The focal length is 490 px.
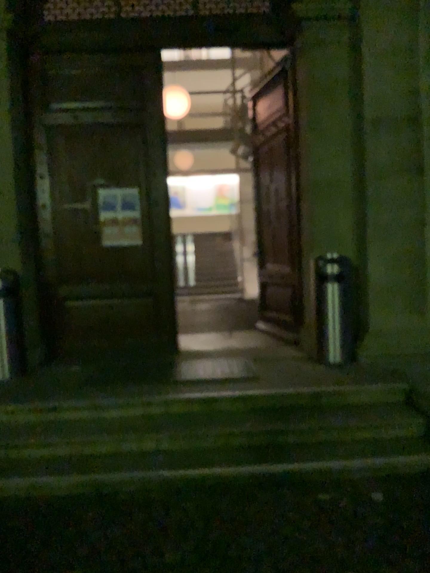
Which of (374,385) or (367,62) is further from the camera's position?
(367,62)

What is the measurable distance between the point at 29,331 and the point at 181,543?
9.31ft

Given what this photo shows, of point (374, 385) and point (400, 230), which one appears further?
point (400, 230)

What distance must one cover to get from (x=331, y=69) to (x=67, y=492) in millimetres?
4433

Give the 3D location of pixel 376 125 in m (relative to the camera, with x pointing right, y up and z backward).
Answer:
(1.54, 1.47, -4.61)

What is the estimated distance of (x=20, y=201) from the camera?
4910 millimetres

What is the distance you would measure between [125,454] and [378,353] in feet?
8.58

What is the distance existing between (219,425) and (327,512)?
106 centimetres

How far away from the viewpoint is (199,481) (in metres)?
3.18

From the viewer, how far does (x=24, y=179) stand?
197 inches

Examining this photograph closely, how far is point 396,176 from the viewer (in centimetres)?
462

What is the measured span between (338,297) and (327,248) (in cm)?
58

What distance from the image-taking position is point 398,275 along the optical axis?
4.67 meters

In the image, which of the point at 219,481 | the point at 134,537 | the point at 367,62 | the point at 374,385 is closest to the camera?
the point at 134,537

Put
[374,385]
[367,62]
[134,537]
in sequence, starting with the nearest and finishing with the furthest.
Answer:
1. [134,537]
2. [374,385]
3. [367,62]

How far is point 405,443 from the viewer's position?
3.47 meters

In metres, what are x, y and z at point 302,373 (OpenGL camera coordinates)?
(0.79, -0.84, -4.36)

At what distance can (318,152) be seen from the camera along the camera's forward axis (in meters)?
4.94

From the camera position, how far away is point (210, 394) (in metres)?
4.00

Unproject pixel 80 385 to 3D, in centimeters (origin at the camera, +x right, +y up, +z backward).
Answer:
(-116, -91, -424)

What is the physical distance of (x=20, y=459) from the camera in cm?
340

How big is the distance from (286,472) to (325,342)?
167cm
